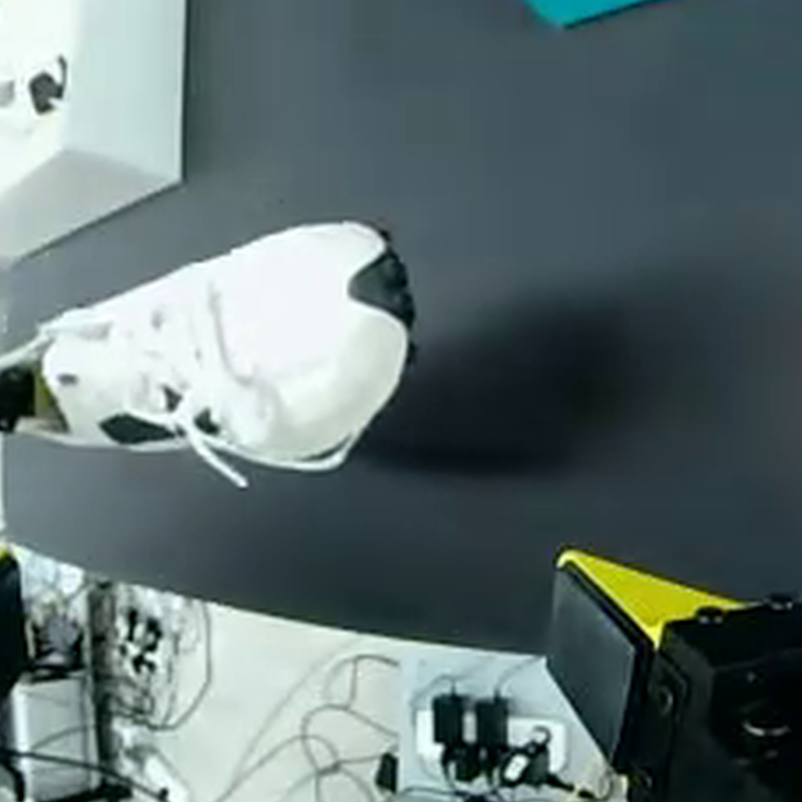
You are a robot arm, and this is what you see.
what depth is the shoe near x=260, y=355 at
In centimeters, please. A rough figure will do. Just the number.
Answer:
32
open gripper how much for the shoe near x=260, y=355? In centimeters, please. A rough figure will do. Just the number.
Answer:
10
